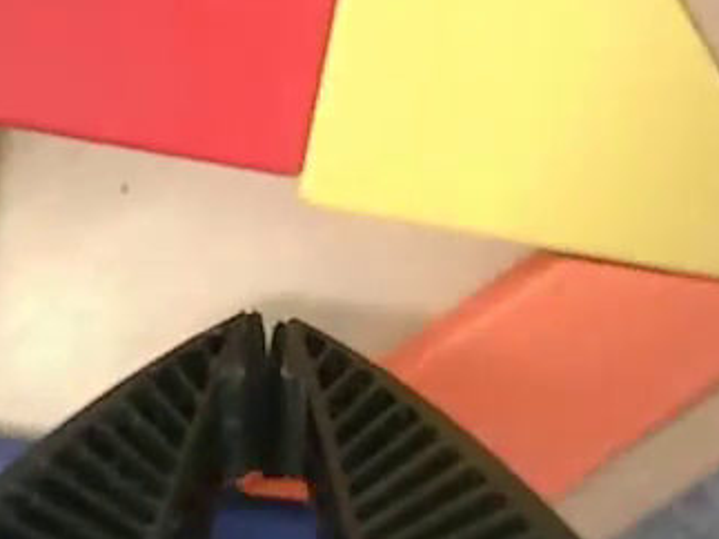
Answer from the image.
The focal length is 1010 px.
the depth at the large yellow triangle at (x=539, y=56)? 0.126 meters or so.
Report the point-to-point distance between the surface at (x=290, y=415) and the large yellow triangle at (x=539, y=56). The distance is about 0.054 meters.
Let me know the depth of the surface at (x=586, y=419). Around 0.139 meters.
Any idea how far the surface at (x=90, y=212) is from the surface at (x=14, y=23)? Best guess: 0.026 meters.
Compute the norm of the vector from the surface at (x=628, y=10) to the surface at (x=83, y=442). My estimate is 0.082 meters.
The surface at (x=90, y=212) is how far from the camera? It's roughly 0.128 meters from the lens.
